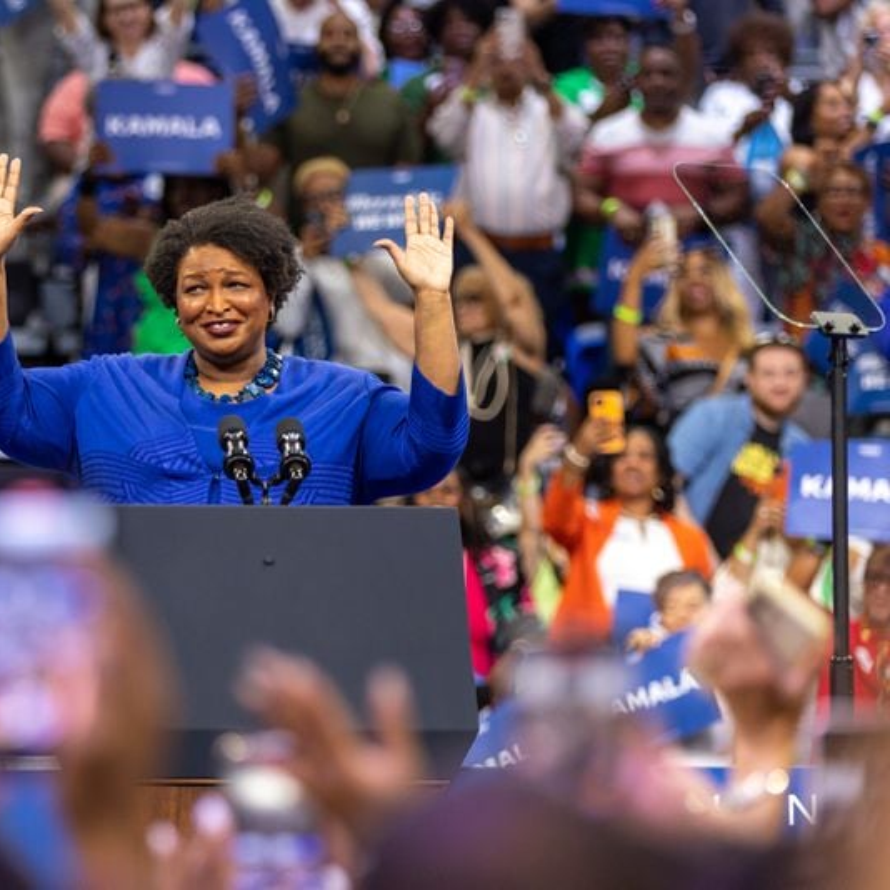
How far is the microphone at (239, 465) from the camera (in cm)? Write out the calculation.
Edge pixels: (231, 415), (243, 504)
True size across the line of sight ≈ 15.6 cm
Apparent size = √((243 − 231)² + (504 − 415)²) = 90 px
Focal length ≈ 5740 px
Depth = focal length × true size / apparent size = 5740 × 15.6 / 90 = 994.9 cm
